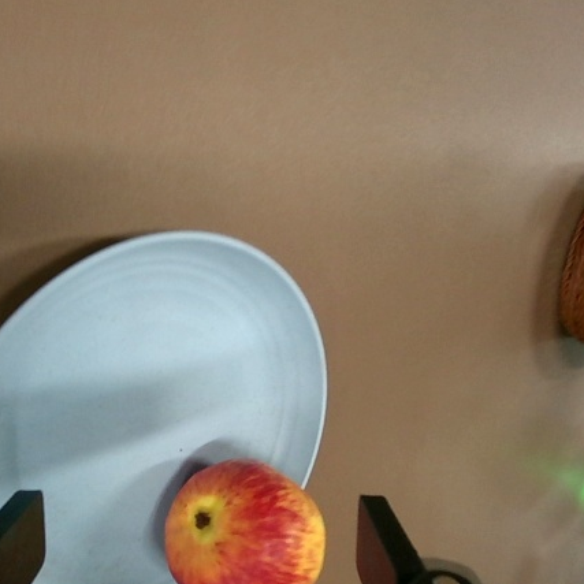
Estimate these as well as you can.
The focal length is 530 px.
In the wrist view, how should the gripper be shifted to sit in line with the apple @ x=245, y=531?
15 mm right and 33 mm down.
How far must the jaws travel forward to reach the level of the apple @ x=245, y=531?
~64 mm.
